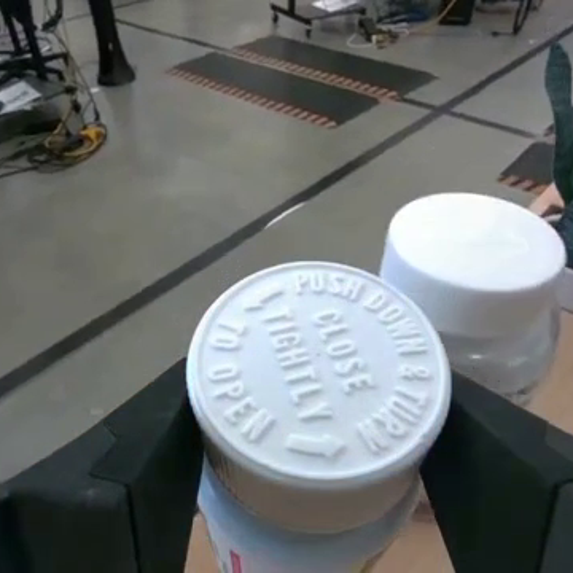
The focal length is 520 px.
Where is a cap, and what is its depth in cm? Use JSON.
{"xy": [473, 252], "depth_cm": 13.7}
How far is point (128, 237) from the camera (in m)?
2.038
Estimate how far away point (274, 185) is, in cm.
229.0
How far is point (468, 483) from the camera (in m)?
0.077
